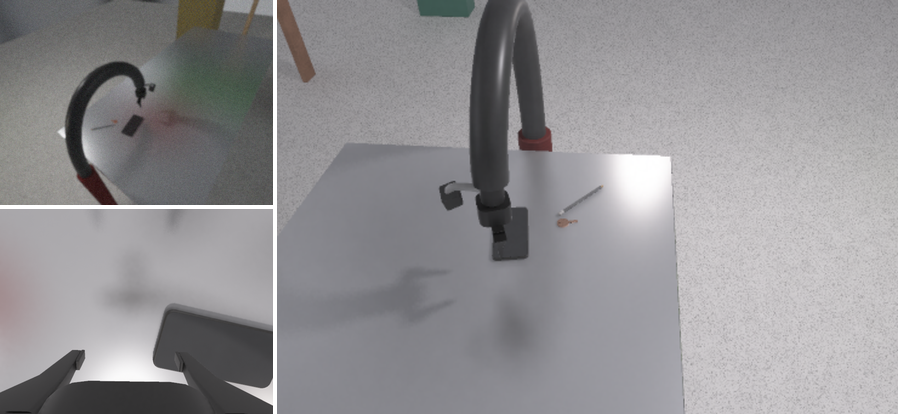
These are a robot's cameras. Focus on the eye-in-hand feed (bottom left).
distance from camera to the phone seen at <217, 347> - 220 millimetres
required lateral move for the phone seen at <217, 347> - right
